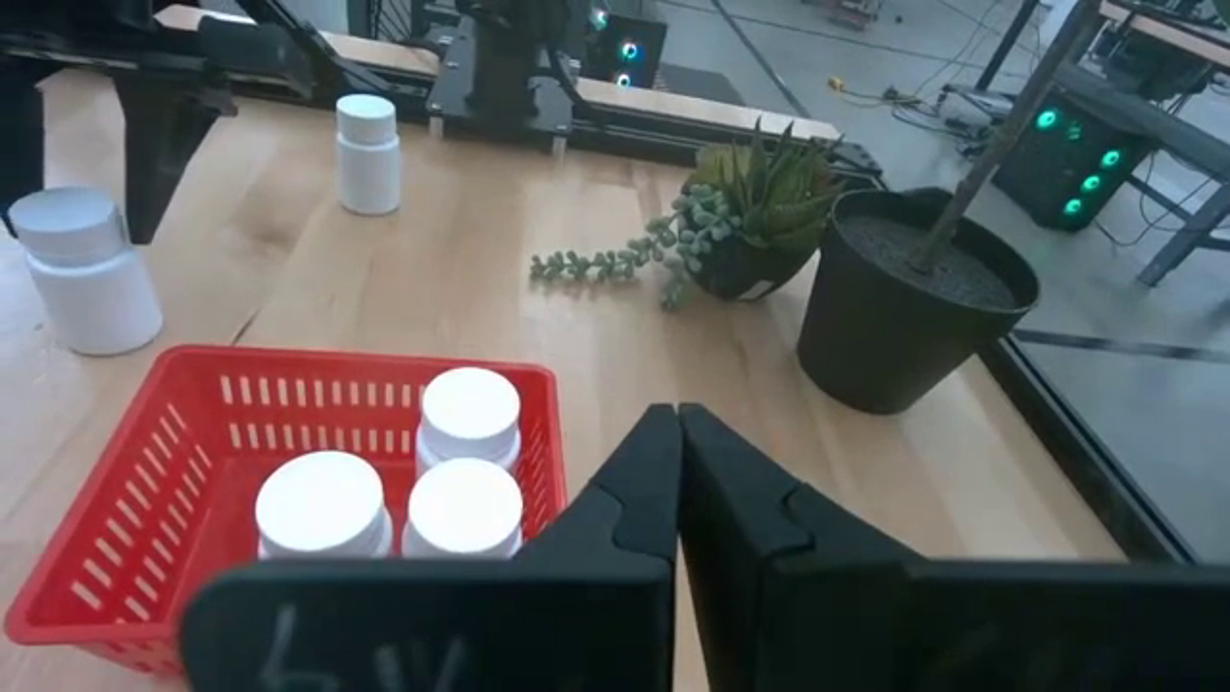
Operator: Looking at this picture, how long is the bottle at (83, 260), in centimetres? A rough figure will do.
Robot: ~8 centimetres
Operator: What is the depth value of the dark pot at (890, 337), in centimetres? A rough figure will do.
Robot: ~34 centimetres
